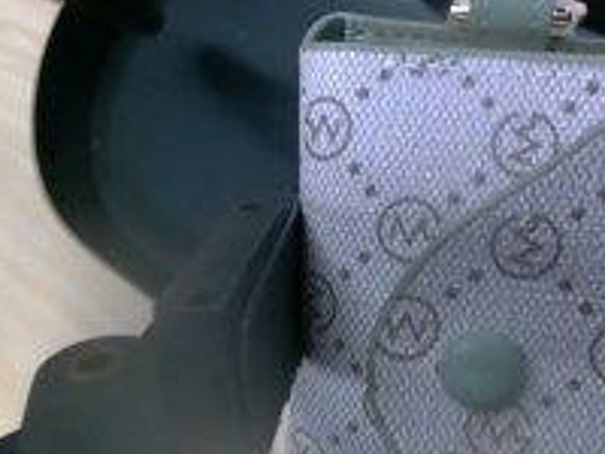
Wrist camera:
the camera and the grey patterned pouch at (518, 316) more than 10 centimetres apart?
no
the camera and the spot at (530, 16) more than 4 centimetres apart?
yes
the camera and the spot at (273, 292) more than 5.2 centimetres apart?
yes
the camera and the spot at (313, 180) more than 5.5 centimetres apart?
yes
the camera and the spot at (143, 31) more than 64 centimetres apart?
no
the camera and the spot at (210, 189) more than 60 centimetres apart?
no
